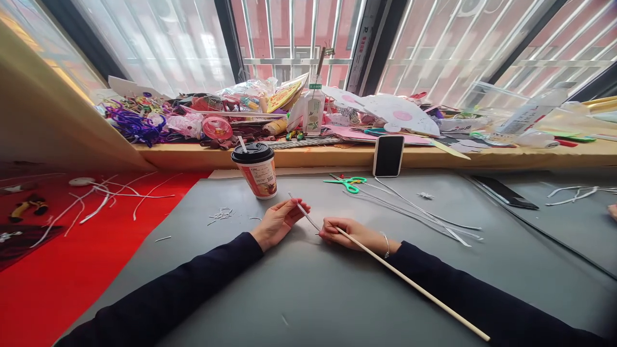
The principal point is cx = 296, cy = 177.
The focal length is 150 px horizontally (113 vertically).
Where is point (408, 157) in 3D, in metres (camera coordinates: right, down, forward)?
(0.342, -0.080, 0.466)

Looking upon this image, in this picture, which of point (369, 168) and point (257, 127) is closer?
point (369, 168)

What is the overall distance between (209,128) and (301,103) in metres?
0.365

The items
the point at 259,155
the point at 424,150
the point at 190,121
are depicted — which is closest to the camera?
the point at 259,155

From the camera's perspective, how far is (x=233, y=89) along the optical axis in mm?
742

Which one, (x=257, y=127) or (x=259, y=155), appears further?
(x=257, y=127)

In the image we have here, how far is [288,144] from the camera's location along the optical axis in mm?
485

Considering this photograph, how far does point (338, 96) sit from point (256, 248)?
0.770 metres

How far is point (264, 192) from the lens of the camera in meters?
0.382

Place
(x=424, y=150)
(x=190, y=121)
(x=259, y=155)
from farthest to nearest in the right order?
(x=190, y=121)
(x=424, y=150)
(x=259, y=155)

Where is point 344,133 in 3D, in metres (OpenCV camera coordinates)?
(0.178, -0.222, 0.578)

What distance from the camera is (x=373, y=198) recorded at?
39.8cm

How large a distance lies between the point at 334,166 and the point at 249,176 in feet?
1.082

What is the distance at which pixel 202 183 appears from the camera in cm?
49.7

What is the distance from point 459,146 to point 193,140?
0.947 m

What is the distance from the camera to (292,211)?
1.041ft

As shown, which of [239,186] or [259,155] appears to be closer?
[259,155]

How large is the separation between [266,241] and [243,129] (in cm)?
53.8

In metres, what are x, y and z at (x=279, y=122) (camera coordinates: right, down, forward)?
(-0.065, -0.273, 0.572)

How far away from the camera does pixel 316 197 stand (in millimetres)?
410

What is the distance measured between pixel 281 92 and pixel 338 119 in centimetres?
33.6

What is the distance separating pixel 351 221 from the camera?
26.9cm

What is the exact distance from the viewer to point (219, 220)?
0.355 meters
